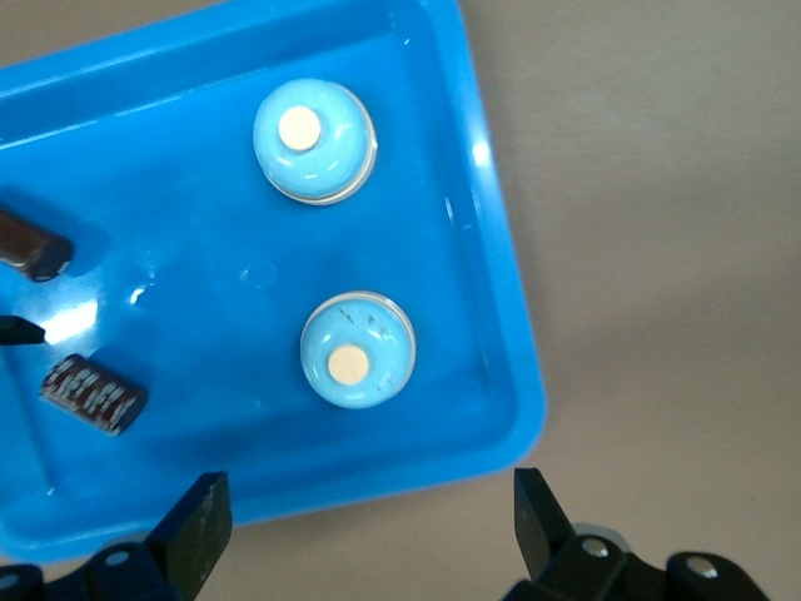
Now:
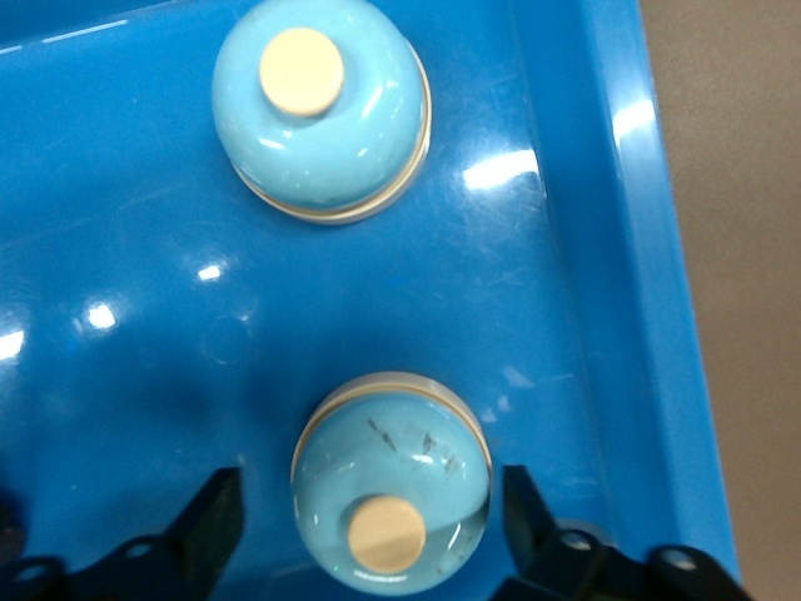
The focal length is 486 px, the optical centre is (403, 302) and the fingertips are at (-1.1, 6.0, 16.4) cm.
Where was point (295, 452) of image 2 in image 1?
[303, 333]
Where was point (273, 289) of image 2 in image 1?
[288, 242]
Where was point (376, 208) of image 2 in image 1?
[343, 196]
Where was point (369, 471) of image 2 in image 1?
[339, 333]
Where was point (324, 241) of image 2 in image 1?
[316, 214]
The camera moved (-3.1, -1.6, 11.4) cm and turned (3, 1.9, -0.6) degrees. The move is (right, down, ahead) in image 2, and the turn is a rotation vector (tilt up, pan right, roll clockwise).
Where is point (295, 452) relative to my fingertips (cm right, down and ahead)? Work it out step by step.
Match in image 1: (303, 333)
Lens distortion: small
With the camera's turn undone = (303, 333) rotated by (-3, -1.9, 0.6) degrees = (285, 358)
Parallax in y = 358 - 452 = -94 px
Pixels from centre = 358 - 302 = 56 px
Depth = (focal length * move down - pixels from centre * move ahead) / parallax = (486 * (-1.6) - 56 * 11.4) / (-94) = (-777.6 - 638.4) / (-94) = -1416 / (-94) = 15.1 cm
Right of the camera = (x - centre x) * depth / focal length = (295 - 403) * 15.1 / 486 = -3.4 cm
Down from the camera = (y - centre y) * depth / focal length = (452 - 302) * 15.1 / 486 = 4.7 cm
Offset = (right, down, depth) - fingertips = (-3.4, 4.7, 15.1) - (-1.1, 6.0, 16.4) = (-2.3, -1.3, -1.3) cm
If I closed now, would that point be between the fingertips? maybe
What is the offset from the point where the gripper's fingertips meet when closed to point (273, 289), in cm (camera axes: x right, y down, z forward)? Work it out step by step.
Match in image 1: (288, 242)
Lens distortion: small
With the camera's turn undone = (288, 242) rotated by (-3, -1.9, 0.6) degrees = (272, 266)
Parallax in y = 266 - 289 = -23 px
Pixels from centre = 266 - 302 = -36 px
Depth = (focal length * move down - pixels from centre * move ahead) / parallax = (486 * (-1.6) - (-36) * 11.4) / (-23) = (-777.6 - (-410.4)) / (-23) = -367.2 / (-23) = 16.0 cm
Right of the camera = (x - centre x) * depth / focal length = (273 - 403) * 16.0 / 486 = -4.3 cm
Down from the camera = (y - centre y) * depth / focal length = (289 - 302) * 16.0 / 486 = -0.4 cm
Offset = (right, down, depth) - fingertips = (-4.3, -0.4, 16.0) - (-1.1, 6.0, 16.4) = (-3.2, -6.4, -0.4) cm
If I closed now, would that point be between the fingertips? no
